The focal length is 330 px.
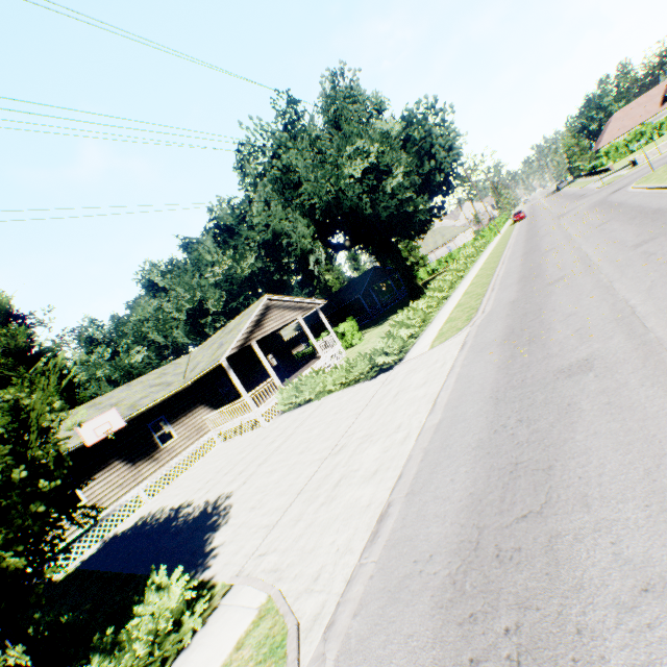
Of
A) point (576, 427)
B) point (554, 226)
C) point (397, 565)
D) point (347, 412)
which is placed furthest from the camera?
point (554, 226)

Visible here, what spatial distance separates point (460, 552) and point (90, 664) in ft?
19.2

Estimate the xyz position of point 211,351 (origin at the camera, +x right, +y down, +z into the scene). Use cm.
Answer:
(-781, 116, 2127)

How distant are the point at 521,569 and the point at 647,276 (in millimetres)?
9116

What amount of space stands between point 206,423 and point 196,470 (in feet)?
11.3

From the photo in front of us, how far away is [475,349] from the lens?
36.5 ft

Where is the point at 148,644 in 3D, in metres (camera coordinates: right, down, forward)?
(-3.01, 5.06, 5.43)

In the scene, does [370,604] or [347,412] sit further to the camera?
[347,412]

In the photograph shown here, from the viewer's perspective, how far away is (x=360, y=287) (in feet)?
140

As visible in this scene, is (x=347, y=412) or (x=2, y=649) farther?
(x=347, y=412)

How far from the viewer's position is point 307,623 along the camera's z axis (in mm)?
4738

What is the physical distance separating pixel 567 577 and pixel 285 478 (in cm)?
805

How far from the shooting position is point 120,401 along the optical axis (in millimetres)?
19922

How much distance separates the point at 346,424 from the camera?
11594 millimetres

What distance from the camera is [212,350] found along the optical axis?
2127 cm

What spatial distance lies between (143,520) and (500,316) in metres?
17.8

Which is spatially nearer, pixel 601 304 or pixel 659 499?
pixel 659 499

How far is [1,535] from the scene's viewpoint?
432 cm

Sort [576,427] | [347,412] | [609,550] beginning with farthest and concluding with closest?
1. [347,412]
2. [576,427]
3. [609,550]

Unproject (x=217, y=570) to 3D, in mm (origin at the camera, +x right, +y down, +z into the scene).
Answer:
(-2613, 5332, 7500)

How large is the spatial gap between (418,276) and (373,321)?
64.7ft

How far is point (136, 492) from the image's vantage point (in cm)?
1733

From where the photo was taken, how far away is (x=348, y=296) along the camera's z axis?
4372cm
